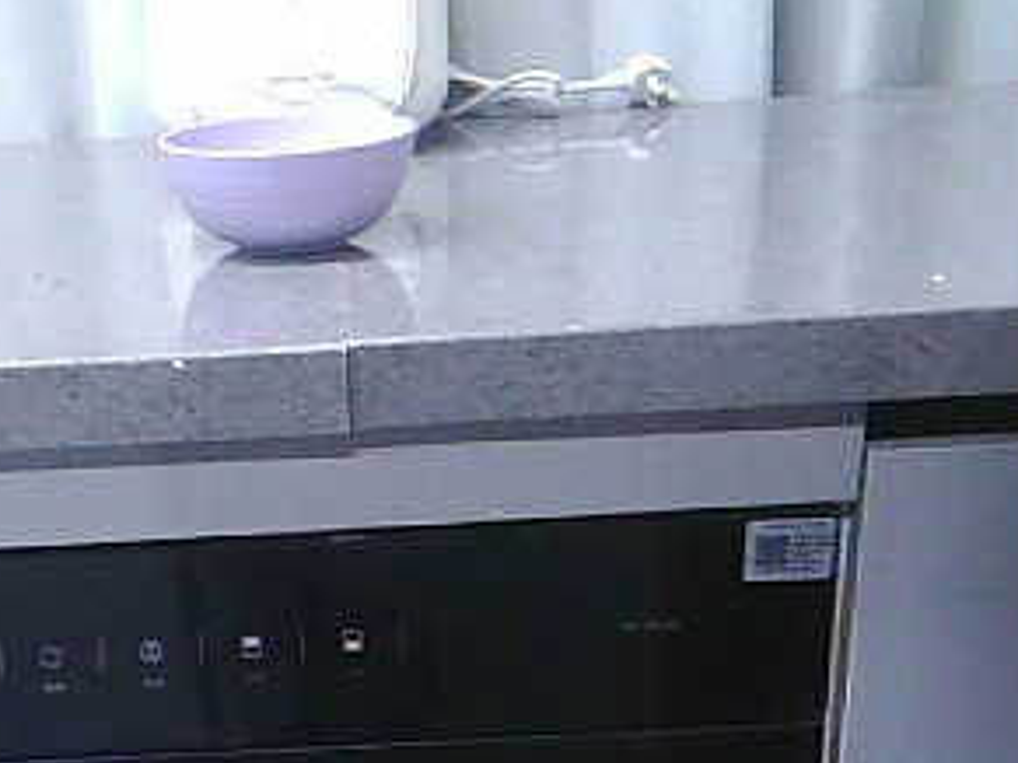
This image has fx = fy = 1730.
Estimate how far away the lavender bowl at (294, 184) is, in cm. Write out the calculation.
Actual size ≈ 11.6 cm
Edge pixels: (177, 195), (404, 174)
Apparent size = √((404 − 177)² + (195 − 174)²) = 228 px
Depth = focal length × actual size ÷ apparent size = 1730 × 11.6 ÷ 228 = 88.0 cm
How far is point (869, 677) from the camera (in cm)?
82.0
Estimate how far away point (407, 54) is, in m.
1.13
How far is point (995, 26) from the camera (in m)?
1.33
